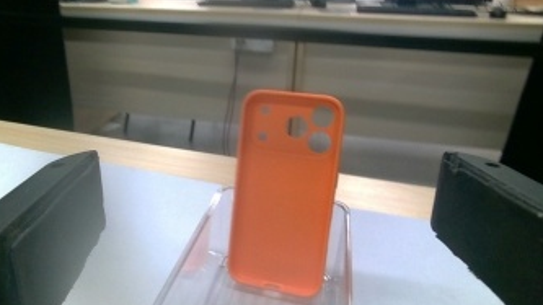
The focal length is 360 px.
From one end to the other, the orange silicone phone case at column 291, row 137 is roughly 15.3 cm.
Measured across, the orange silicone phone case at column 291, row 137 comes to 7.4 cm.
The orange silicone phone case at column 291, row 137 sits 26.7 cm from the camera.
